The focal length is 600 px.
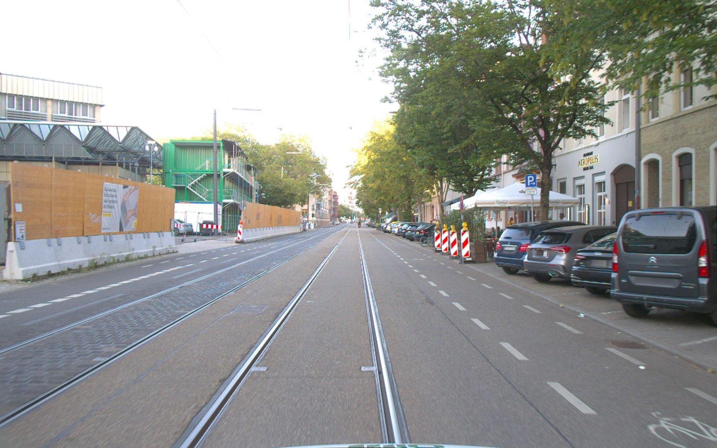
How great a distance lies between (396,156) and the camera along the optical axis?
5652 centimetres

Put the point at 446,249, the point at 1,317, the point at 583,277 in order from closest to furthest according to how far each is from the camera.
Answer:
the point at 1,317 < the point at 583,277 < the point at 446,249

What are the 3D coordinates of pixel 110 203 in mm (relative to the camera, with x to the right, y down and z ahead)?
(-9192, -582, 21805)

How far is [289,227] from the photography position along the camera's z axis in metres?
76.9

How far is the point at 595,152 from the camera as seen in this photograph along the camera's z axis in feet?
89.3

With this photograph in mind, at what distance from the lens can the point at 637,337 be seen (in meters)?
8.84

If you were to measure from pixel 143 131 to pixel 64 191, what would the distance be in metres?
36.6

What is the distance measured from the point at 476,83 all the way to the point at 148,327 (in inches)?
506

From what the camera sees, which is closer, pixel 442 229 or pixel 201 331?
pixel 201 331

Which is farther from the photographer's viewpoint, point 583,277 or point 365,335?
point 583,277

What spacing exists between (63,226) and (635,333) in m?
16.4

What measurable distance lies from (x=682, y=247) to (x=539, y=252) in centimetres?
614

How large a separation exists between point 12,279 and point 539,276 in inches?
550

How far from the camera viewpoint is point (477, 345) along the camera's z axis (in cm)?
782

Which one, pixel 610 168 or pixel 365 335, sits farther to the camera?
pixel 610 168

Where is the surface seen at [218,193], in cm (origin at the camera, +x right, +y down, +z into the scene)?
(-1456, -251, 6024)

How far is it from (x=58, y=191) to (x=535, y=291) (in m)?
14.1

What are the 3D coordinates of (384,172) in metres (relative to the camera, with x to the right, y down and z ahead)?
(1.95, -4.33, 57.38)

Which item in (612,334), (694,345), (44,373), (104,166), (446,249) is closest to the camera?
(44,373)

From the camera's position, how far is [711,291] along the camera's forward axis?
875cm

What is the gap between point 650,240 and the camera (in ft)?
31.6

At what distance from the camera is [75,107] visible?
68311 millimetres

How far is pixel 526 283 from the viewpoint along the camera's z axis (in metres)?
15.7
